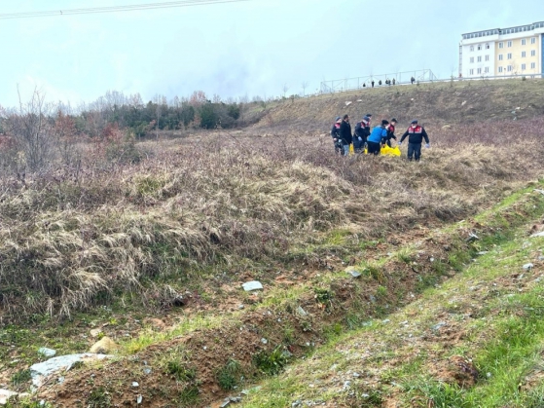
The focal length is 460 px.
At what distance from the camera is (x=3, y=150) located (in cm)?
1458

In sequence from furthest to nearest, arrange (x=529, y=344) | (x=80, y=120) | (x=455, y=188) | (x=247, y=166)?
(x=80, y=120) → (x=455, y=188) → (x=247, y=166) → (x=529, y=344)

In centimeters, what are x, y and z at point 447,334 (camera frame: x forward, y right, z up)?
(457, 172, -128)

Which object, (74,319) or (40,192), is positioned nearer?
(74,319)

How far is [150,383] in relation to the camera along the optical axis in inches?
164

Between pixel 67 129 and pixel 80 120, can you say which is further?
pixel 80 120

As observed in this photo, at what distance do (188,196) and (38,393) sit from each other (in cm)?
484

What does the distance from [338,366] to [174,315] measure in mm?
2266

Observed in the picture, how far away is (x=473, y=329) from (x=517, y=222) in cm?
601

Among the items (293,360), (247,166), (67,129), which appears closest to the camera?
(293,360)

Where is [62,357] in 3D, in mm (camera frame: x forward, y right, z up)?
(4495, -2065, -1517)

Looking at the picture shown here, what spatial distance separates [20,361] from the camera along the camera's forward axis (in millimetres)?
4543

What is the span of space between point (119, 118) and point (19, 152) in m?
22.1

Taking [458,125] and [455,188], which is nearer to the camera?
[455,188]

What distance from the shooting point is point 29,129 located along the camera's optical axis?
1210 cm

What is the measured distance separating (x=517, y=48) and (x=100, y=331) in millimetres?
86168

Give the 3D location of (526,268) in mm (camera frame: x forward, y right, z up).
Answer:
(6053, 3309, -832)

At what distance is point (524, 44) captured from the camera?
7494 cm

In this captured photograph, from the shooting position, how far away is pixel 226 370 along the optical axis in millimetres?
4574

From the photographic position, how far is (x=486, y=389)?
139 inches

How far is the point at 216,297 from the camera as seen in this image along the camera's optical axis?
6.11 meters

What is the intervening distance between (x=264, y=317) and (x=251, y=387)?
3.04 ft

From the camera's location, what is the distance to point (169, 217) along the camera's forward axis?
7413 mm
